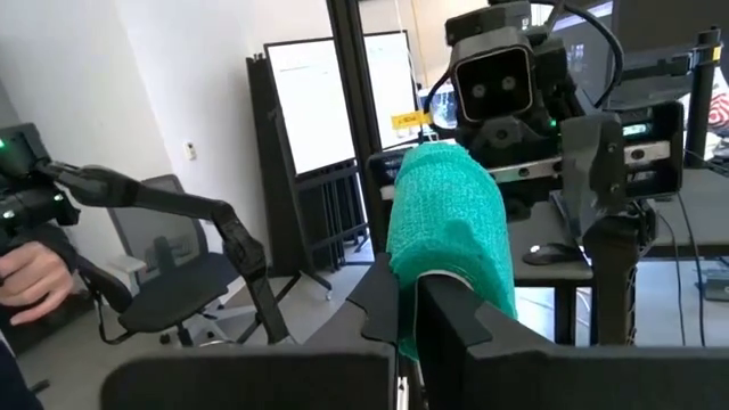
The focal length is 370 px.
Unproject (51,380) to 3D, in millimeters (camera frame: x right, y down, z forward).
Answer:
(-2035, 1113, 2311)

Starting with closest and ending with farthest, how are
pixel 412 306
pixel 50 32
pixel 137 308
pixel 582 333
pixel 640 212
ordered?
pixel 412 306 → pixel 640 212 → pixel 582 333 → pixel 137 308 → pixel 50 32

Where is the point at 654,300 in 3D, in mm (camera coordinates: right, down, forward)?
(1595, 530, 2044)

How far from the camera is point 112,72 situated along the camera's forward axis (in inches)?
92.92

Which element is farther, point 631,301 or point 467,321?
point 631,301

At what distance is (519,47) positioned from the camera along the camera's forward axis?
21.8cm

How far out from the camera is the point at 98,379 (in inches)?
87.99

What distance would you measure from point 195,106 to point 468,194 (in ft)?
9.738

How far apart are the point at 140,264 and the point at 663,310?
2.860 metres

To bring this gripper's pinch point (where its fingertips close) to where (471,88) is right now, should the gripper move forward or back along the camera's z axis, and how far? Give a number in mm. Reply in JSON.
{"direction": "forward", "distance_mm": 125}

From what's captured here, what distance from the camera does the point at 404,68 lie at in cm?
309.5

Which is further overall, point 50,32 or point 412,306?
point 50,32

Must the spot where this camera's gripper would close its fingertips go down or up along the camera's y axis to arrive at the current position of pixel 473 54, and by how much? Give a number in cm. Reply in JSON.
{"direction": "up", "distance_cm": 11.3}

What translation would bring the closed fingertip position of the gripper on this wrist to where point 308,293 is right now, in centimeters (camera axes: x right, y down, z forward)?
(-49.0, 64.4, 267.9)

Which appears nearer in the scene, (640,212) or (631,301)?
(640,212)

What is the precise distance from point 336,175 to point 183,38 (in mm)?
1479

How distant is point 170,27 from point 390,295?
3.089 metres

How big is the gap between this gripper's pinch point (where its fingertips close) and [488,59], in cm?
17.1

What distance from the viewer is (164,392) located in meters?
0.035

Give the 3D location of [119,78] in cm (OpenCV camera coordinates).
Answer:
(-164.4, -83.5, 236.3)

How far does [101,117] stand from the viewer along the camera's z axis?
247.3cm

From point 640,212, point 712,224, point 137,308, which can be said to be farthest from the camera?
point 137,308

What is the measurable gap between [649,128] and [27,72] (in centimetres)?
350.3

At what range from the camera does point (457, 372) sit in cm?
6.2

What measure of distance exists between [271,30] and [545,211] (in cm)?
284.2

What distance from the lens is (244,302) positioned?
2748 millimetres

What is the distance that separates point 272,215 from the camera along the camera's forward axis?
3.071m
